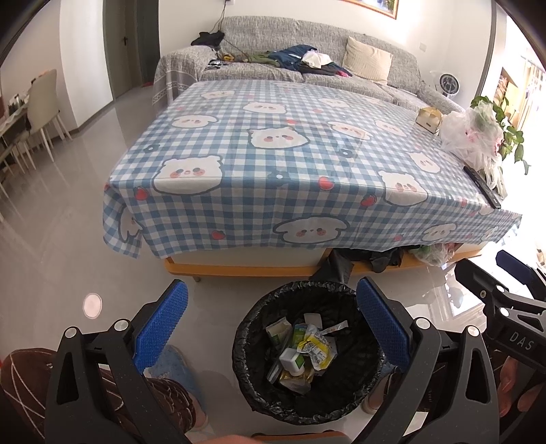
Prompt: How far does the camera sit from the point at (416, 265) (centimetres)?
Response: 54.5

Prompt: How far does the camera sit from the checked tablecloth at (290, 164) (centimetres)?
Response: 29.4

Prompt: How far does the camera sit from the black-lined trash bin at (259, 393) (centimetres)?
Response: 26.6

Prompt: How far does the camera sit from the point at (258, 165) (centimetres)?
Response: 28.7

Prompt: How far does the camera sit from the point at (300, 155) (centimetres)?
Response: 31.2

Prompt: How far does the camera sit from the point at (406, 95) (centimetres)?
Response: 126.3

